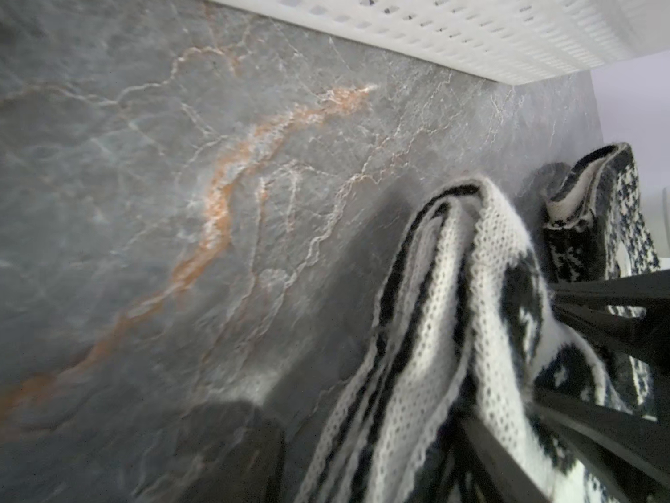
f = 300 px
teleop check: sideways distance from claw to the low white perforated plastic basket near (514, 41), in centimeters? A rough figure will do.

8 right

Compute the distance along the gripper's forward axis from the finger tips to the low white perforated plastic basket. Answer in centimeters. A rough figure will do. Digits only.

13

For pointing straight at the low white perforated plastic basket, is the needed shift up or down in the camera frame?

up

